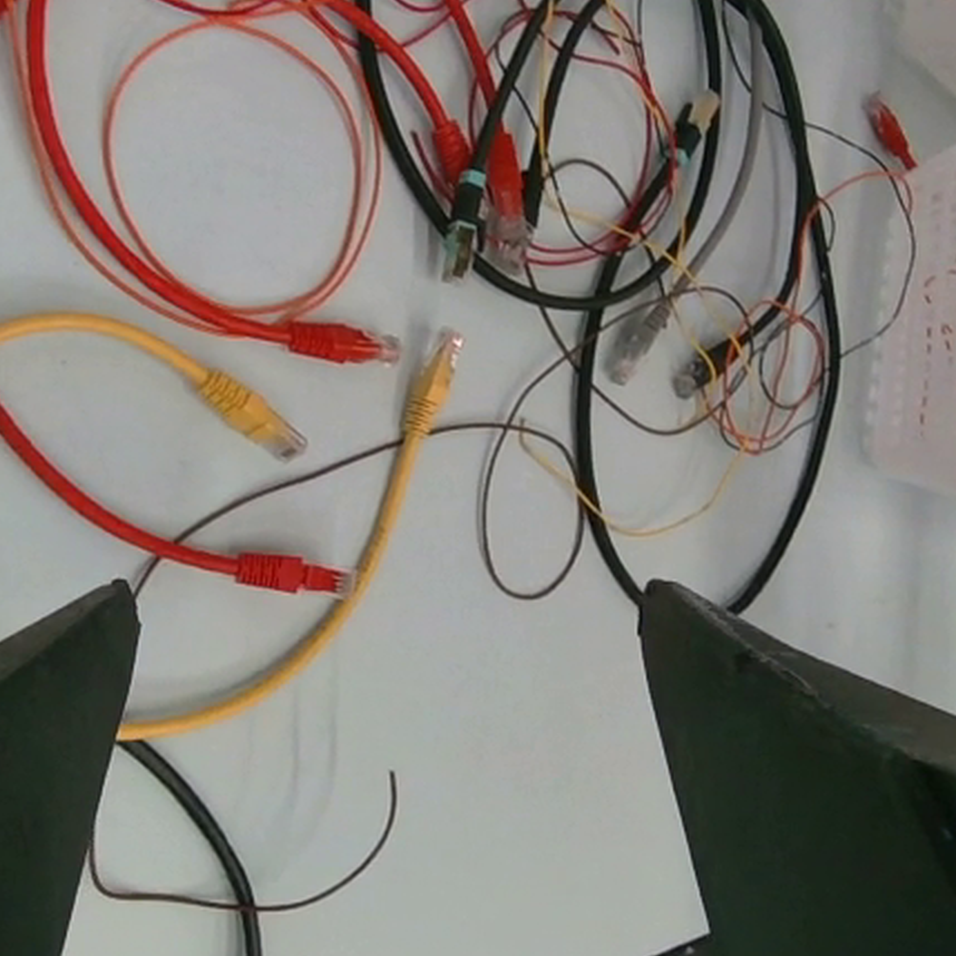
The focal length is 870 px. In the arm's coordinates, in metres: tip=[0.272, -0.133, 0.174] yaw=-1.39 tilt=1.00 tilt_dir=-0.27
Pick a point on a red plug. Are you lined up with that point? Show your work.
Red plug: at (261, 571)
Going straight down, the gripper lands at: (112, 546)
Gap right in the picture ~ 0.048 m
Gap up in the picture ~ -0.011 m
Picture right, in the arm's axes = (cos(yaw), sin(yaw)) = (cos(-1.39), sin(-1.39)) = (0.180, -0.984)
Picture up, in the arm's axes = (-sin(yaw), cos(yaw)) = (0.984, 0.180)
Move = gap right * picture right + gap up * picture up = 0.048 * (0.180, -0.984) + (-0.011) * (0.984, 0.180) = (-0.002, -0.049) m
Target = tip + move = (0.272, -0.133) + (-0.002, -0.049) = (0.270, -0.182) m
Length of the move = sqrt((-0.002)**2 + (-0.049)**2) = 0.049 m
Lined up (within 0.02 m)? 0.049 >= 0.02, so no
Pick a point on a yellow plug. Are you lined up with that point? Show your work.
Yellow plug: at (246, 413)
Going straight down, the gripper lands at: (112, 546)
Gap right in the picture ~ 0.043 m
Gap up in the picture ~ 0.044 m
Picture right, in the arm's axes = (cos(yaw), sin(yaw)) = (cos(-1.39), sin(-1.39)) = (0.180, -0.984)
Picture up, in the arm's axes = (-sin(yaw), cos(yaw)) = (0.984, 0.180)
Move = gap right * picture right + gap up * picture up = 0.043 * (0.180, -0.984) + 0.044 * (0.984, 0.180) = (0.051, -0.034) m
Target = tip + move = (0.272, -0.133) + (0.051, -0.034) = (0.323, -0.167) m
Length of the move = sqrt(0.051**2 + (-0.034)**2) = 0.061 m
Lined up (within 0.02 m)? 0.061 >= 0.02, so no
